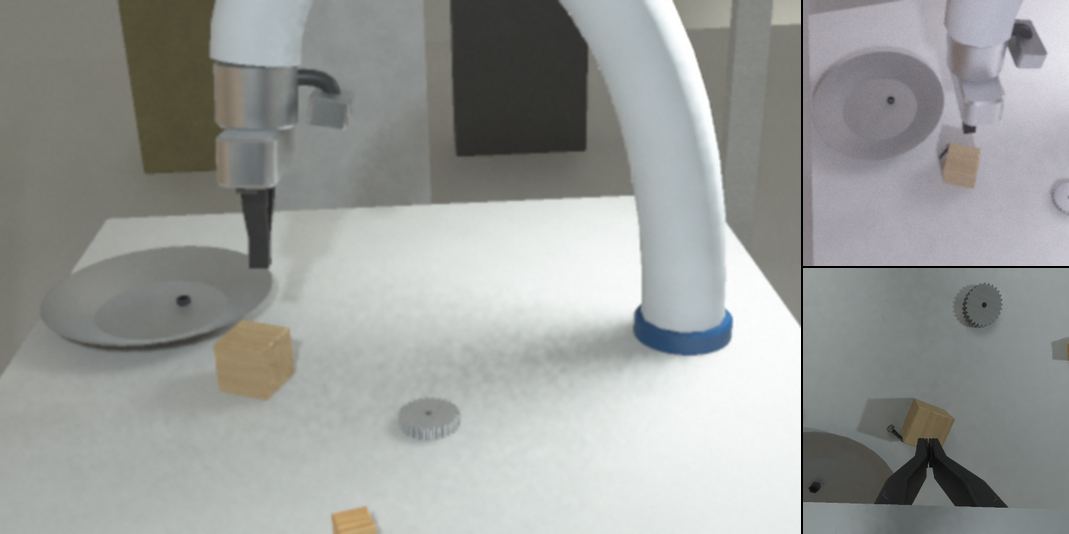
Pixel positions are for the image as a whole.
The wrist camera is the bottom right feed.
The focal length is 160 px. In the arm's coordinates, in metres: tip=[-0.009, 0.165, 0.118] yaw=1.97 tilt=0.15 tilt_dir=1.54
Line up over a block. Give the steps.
Block: at (926, 423)
Where the gripper would land: (917, 422)
Offset right in the picture ≈ 0.010 m
Offset up in the picture ≈ -0.001 m
Picture right, in the arm's axes = (cos(yaw), sin(yaw)) = (cos(1.97), sin(1.97)) = (-0.389, 0.921)
Picture up, in the arm's axes = (-sin(yaw), cos(yaw)) = (-0.921, -0.389)
Move = offset right × picture right + offset up × picture up = 0.010 × (-0.389, 0.921) + (-0.001) × (-0.921, -0.389) = (-0.003, 0.010) m
Goal = tip + move = (-0.009, 0.165) + (-0.003, 0.010) = (-0.012, 0.175) m
Distance to move = √((-0.003)² + 0.010²) = 0.010 m
Lined up before moving (within 0.02 m)? 0.010 < 0.02, so yes
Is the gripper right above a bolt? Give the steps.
Bolt: at (891, 429)
Where the gripper would land: (917, 422)
Offset right in the picture ≈ -0.031 m
Offset up in the picture ≈ -0.023 m
Picture right, in the arm's axes = (cos(yaw), sin(yaw)) = (cos(1.97), sin(1.97)) = (-0.389, 0.921)
Picture up, in the arm's axes = (-sin(yaw), cos(yaw)) = (-0.921, -0.389)
Move = offset right × picture right + offset up × picture up = -0.031 × (-0.389, 0.921) + (-0.023) × (-0.921, -0.389) = (0.033, -0.020) m
Goal = tip + move = (-0.009, 0.165) + (0.033, -0.020) = (0.024, 0.145) m
Distance to move = √(0.033² + (-0.020)²) = 0.039 m
Lined up (within 0.02 m)? 0.039 ≥ 0.02, so no
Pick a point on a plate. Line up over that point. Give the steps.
Plate: at (809, 464)
Where the gripper would land: (917, 422)
Offset right in the picture ≈ -0.150 m
Offset up in the picture ≈ -0.077 m
Picture right, in the arm's axes = (cos(yaw), sin(yaw)) = (cos(1.97), sin(1.97)) = (-0.389, 0.921)
Picture up, in the arm's axes = (-sin(yaw), cos(yaw)) = (-0.921, -0.389)
Move = offset right × picture right + offset up × picture up = -0.150 × (-0.389, 0.921) + (-0.077) × (-0.921, -0.389) = (0.129, -0.108) m
Goal = tip + move = (-0.009, 0.165) + (0.129, -0.108) = (0.120, 0.057) m
Distance to move = √(0.129² + (-0.108)²) = 0.168 m
Lined up before moving (within 0.02 m)? 0.168 ≥ 0.02, so no
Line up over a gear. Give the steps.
Gear: at (987, 304)
Where the gripper would land: (917, 422)
Offset right in the picture ≈ 0.091 m
Offset up in the picture ≈ 0.144 m
Picture right, in the arm's axes = (cos(yaw), sin(yaw)) = (cos(1.97), sin(1.97)) = (-0.389, 0.921)
Picture up, in the arm's axes = (-sin(yaw), cos(yaw)) = (-0.921, -0.389)
Move = offset right × picture right + offset up × picture up = 0.091 × (-0.389, 0.921) + 0.144 × (-0.921, -0.389) = (-0.168, 0.028) m
Goal = tip + move = (-0.009, 0.165) + (-0.168, 0.028) = (-0.177, 0.193) m
Distance to move = √((-0.168)² + 0.028²) = 0.170 m
Lined up before moving (within 0.02 m)? 0.170 ≥ 0.02, so no
